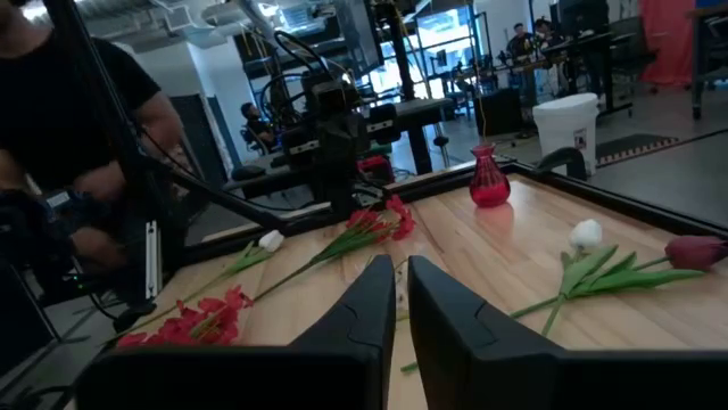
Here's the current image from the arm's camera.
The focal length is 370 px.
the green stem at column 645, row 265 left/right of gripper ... right
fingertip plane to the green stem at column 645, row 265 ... 242 mm
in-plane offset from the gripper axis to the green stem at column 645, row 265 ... 280 mm to the right; 137 mm down
